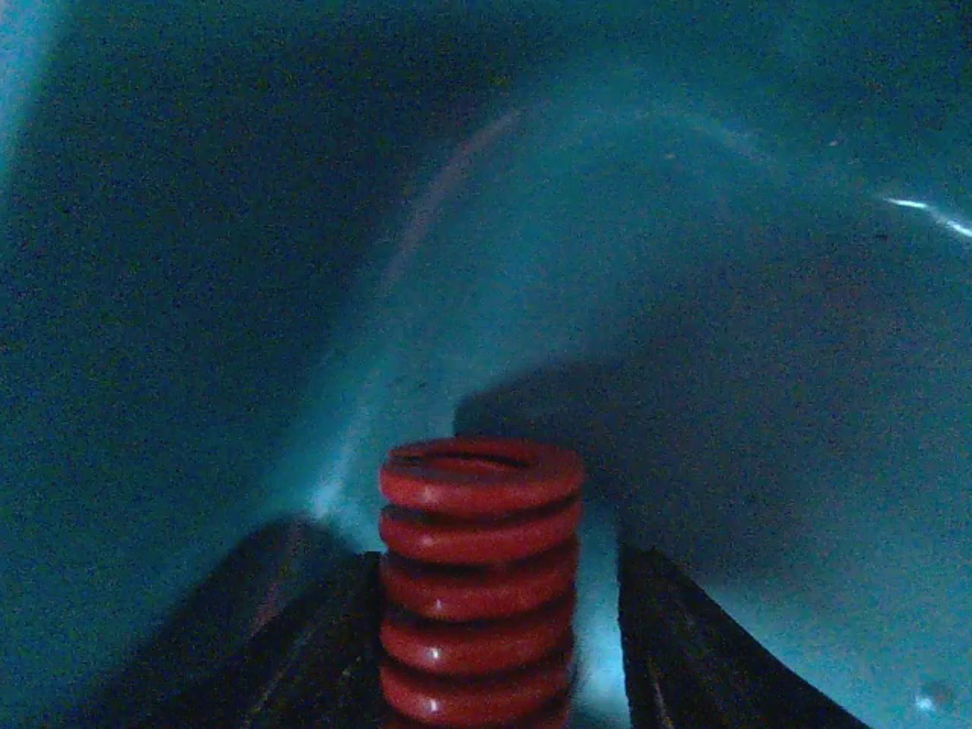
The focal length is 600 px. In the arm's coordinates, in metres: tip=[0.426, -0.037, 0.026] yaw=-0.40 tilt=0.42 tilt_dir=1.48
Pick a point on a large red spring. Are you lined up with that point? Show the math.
Large red spring: pixel (480, 520)
Where the gripper would land: (500, 580)
Error right in the picture ≈ 0.000 m
Error up in the picture ≈ 0.014 m
Picture right, in the arm's axes = (cos(yaw), sin(yaw)) = (cos(-0.40), sin(-0.40)) = (0.921, -0.389)
Picture up, in the arm's axes = (-sin(yaw), cos(yaw)) = (0.389, 0.921)
Move = error right × picture right + error up × picture up = 0.000 × (0.921, -0.389) + 0.014 × (0.389, 0.921) = (0.005, 0.013) m
New position = tip + move = (0.426, -0.037) + (0.005, 0.013) = (0.431, -0.024) m
Length of the move = √(0.005² + 0.013²) = 0.014 m
Lined up (within 0.02 m)? 0.014 < 0.02, so yes
